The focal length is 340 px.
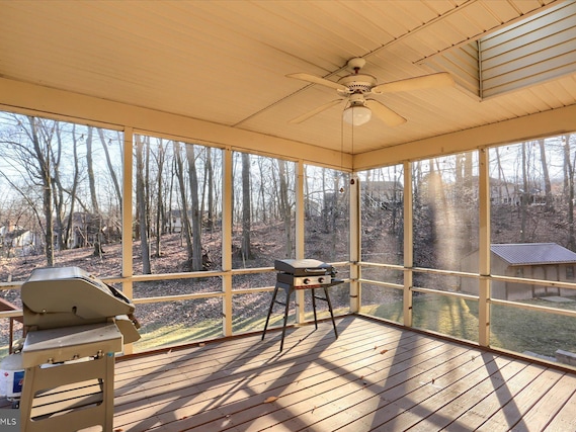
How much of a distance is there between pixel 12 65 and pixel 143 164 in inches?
70.3

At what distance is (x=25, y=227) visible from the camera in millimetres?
3252

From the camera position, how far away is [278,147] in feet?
15.6

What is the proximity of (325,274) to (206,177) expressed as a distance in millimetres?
2226

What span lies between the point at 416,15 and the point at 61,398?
3.77 m

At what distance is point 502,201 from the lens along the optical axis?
162 inches

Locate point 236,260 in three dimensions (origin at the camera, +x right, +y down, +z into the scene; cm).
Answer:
(-73, 63, 472)

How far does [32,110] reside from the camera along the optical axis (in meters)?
3.01

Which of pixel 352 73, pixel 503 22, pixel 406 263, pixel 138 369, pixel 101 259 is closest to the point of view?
pixel 503 22

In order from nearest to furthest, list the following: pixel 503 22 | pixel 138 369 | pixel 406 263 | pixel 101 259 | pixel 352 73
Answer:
pixel 503 22, pixel 352 73, pixel 138 369, pixel 101 259, pixel 406 263

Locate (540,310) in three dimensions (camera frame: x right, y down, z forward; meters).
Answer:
(2.74, 1.03, 3.78)

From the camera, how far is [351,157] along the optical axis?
226 inches

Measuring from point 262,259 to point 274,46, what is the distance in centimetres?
324

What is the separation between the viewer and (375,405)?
267cm

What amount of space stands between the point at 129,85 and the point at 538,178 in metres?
4.42

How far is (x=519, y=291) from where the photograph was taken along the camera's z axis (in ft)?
13.0

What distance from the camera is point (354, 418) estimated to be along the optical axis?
2476 mm

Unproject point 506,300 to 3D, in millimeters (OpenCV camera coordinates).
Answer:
(2551, 994, 4038)

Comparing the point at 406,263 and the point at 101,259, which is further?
the point at 406,263

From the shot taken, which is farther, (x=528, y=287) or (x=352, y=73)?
(x=528, y=287)

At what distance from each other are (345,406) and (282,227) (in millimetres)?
2957

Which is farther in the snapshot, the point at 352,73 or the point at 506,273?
the point at 506,273

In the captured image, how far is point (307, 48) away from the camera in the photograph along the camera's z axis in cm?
242
